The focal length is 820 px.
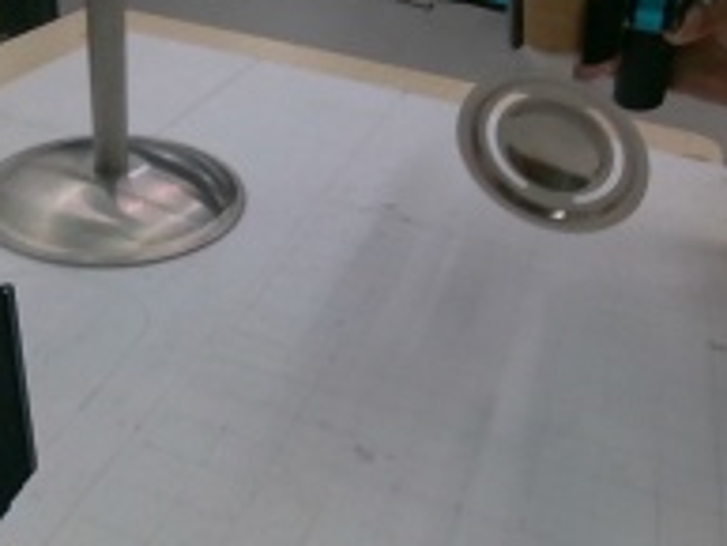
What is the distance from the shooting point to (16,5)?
1364 millimetres

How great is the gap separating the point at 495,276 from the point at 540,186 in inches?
5.49

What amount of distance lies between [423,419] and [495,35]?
2685mm

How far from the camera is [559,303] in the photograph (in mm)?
428

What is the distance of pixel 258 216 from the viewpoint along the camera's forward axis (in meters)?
0.46

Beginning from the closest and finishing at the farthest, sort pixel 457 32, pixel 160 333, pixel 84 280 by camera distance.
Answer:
pixel 160 333, pixel 84 280, pixel 457 32

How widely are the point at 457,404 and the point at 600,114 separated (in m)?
0.13

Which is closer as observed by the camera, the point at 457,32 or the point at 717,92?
the point at 717,92

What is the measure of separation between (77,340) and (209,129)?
23.5cm

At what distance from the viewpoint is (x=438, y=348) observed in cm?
38.2

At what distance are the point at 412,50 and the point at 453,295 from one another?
2268 mm

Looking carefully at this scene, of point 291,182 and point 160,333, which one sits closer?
point 160,333

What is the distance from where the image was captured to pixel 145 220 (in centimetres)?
43.2

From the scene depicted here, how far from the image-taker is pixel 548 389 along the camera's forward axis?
36.6 centimetres

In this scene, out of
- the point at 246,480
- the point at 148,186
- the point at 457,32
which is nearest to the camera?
the point at 246,480

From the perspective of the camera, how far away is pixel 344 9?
113.07 inches

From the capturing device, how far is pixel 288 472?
30.6 cm

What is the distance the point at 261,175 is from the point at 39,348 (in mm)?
198

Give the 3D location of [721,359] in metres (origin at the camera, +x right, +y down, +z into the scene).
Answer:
(0.174, 0.042, 0.404)

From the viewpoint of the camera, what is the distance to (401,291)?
16.37 inches

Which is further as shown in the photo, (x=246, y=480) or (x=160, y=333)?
(x=160, y=333)

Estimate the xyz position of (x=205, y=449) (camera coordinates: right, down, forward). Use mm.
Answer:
(-61, 68, 309)

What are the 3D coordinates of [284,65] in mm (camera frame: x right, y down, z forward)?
(-65, -169, 665)
